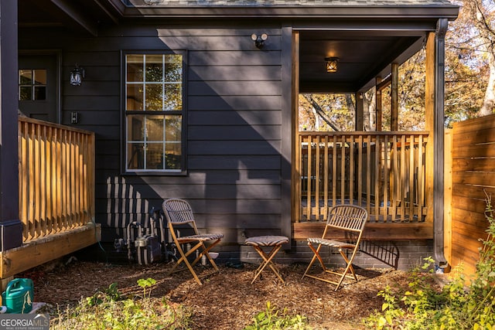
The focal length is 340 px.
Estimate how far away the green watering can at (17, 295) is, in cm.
247.3
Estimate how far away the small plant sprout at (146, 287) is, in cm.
256.1
